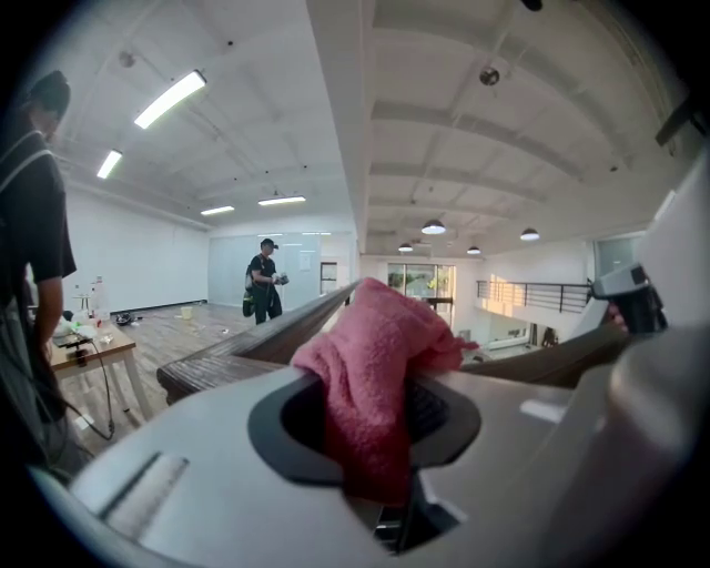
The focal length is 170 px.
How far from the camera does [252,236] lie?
460.0cm

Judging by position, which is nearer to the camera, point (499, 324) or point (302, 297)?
point (302, 297)

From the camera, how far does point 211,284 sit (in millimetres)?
4586

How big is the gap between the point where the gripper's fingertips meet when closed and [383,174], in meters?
4.125

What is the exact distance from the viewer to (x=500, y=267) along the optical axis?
5793mm

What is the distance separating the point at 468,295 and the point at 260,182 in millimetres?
9570

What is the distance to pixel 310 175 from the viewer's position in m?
3.552

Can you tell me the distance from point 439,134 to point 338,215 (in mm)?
3220

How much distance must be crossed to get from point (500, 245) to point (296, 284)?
7.621 m

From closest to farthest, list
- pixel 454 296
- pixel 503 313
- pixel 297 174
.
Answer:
pixel 297 174 → pixel 503 313 → pixel 454 296

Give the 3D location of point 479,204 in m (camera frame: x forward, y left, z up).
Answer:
(4.456, -4.004, 2.306)

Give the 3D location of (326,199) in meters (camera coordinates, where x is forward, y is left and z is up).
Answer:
(4.584, 0.874, 2.238)

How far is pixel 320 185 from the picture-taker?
4091mm

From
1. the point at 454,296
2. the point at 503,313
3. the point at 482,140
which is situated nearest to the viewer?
the point at 482,140

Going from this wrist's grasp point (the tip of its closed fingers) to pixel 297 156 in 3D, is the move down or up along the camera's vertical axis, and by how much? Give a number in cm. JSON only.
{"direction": "up", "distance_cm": 262.1}

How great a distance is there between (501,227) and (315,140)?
7030mm

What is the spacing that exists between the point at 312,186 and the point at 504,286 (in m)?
7.895

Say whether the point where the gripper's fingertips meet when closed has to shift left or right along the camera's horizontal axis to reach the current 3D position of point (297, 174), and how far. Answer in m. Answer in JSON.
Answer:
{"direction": "left", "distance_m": 1.432}

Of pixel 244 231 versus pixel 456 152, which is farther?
pixel 244 231

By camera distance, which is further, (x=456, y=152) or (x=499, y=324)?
(x=499, y=324)

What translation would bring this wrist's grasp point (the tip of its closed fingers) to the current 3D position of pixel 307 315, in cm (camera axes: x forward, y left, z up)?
(22.9, 11.1, -3.2)

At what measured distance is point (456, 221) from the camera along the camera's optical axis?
19.028 ft

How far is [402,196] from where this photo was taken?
4642 millimetres

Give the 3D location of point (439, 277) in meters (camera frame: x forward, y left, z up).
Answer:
(7.695, -4.096, -0.119)

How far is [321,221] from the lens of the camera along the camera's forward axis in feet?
15.257

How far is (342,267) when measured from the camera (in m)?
6.772

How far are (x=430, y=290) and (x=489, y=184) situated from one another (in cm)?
537.7
